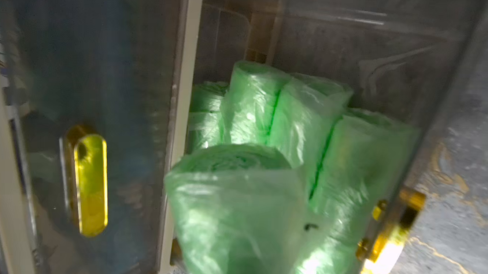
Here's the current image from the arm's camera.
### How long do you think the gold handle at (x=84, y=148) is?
Approx. 5.2 centimetres

